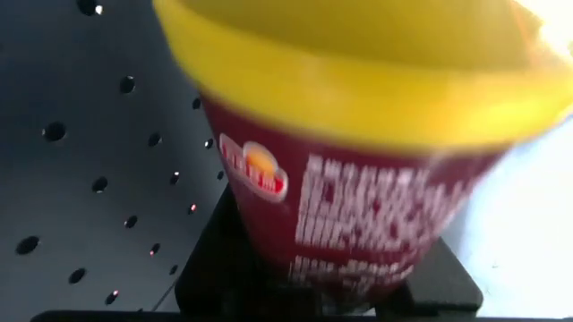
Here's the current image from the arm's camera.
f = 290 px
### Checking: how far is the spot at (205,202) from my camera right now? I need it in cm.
approximately 15.3 centimeters

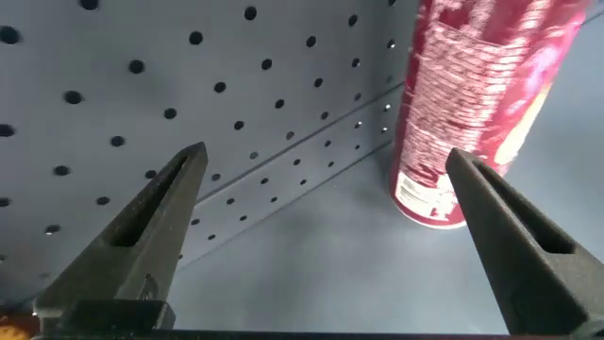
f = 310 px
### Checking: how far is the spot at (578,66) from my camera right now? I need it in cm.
approximately 29.5 centimeters

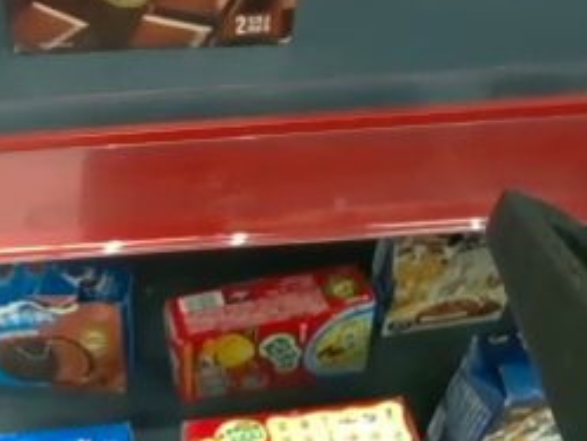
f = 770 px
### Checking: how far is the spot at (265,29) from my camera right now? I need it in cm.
approximately 23.6 centimeters

